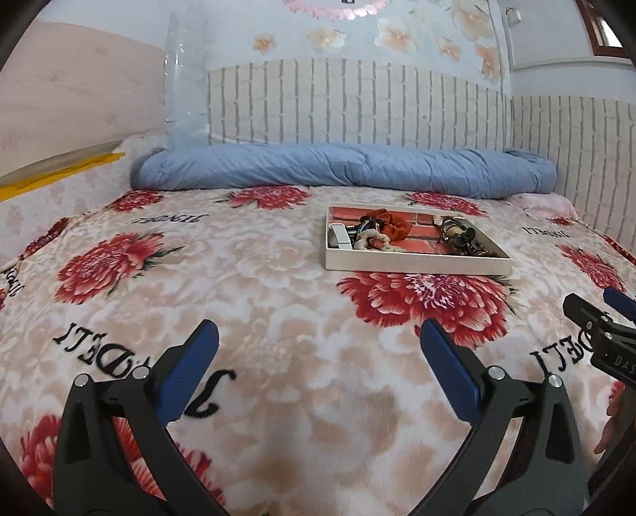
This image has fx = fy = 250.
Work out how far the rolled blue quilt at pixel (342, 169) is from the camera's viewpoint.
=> ~834 mm
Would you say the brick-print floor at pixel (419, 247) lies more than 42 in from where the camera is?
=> no
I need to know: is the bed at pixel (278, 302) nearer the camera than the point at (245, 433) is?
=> no
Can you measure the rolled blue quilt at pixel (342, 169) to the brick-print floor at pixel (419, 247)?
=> ~507 mm
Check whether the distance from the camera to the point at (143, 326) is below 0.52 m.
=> yes
